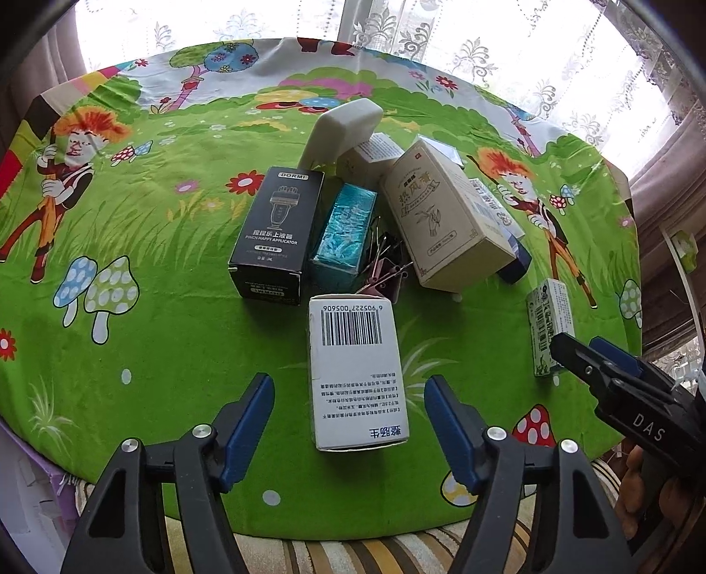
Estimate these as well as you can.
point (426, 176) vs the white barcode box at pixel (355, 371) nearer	white barcode box at pixel (355, 371)
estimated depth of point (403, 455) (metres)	0.137
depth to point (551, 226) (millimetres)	272
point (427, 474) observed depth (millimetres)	134
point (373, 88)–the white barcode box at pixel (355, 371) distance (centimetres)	42.3
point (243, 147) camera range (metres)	0.225
